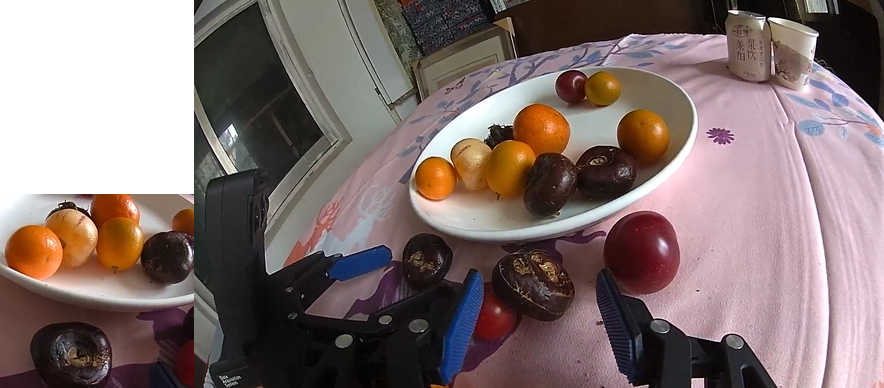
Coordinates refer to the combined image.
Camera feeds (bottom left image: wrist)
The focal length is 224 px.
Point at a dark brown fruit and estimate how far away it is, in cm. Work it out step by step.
Pixel: (71, 360)
Edges: (32, 360), (112, 360)
Apparent span = 112 - 32 = 80 px
Actual span ≈ 4.2 cm
Depth = focal length × actual span / apparent span = 224 × 4.2 / 80 = 11.8 cm
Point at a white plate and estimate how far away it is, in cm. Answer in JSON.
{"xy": [6, 218], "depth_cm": 20.8}
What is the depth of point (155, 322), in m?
0.153
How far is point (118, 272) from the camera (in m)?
0.167
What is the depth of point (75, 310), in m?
0.155
